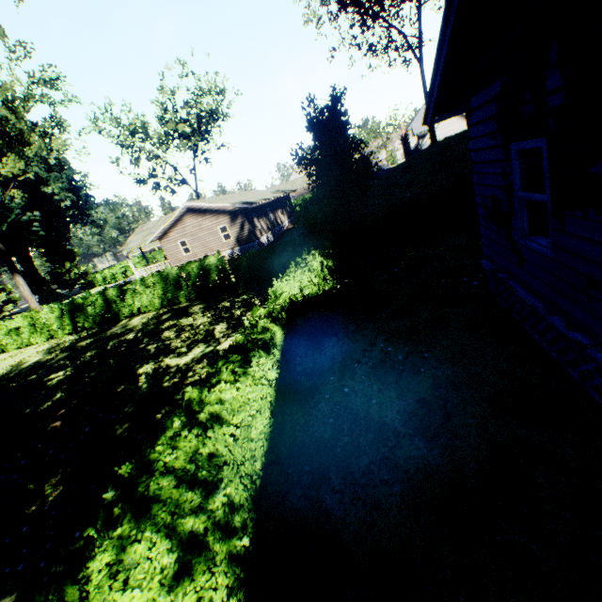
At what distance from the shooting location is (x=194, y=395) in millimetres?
4293

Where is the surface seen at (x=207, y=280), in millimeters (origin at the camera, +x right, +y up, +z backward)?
(-5587, 1207, -17969)

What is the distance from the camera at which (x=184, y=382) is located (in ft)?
29.5

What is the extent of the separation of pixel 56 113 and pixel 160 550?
128 feet

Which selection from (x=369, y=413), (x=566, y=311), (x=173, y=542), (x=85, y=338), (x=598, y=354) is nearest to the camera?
(x=173, y=542)

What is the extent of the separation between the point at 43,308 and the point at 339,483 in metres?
26.2

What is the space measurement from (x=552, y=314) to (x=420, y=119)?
65.9m

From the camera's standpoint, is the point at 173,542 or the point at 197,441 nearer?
the point at 173,542

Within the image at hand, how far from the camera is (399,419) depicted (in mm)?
5039

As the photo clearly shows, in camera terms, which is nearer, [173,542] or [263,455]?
[173,542]

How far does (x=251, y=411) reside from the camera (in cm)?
399

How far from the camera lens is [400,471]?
13.8 feet

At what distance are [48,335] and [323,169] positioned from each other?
2313 centimetres

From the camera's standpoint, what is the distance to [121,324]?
19766mm

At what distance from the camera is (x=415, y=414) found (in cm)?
504

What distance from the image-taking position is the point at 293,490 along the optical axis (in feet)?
14.7

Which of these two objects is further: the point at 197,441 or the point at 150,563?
the point at 197,441

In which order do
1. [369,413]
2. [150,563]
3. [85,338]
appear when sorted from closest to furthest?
[150,563] → [369,413] → [85,338]

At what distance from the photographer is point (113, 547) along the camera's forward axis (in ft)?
9.22

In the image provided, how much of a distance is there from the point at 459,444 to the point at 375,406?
1507 millimetres

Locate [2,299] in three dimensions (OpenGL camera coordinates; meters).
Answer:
(-44.49, 0.21, -44.84)

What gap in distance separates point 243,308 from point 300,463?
956 cm

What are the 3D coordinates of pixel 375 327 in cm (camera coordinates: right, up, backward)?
(202, -72, -813)
